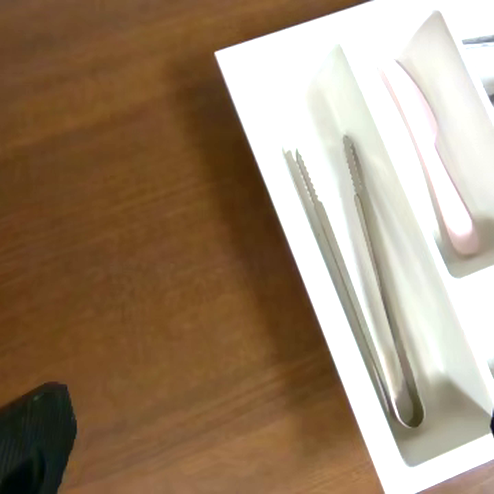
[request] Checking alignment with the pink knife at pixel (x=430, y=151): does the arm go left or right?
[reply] right
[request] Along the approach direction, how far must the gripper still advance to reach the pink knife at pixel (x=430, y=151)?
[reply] 0.294 metres
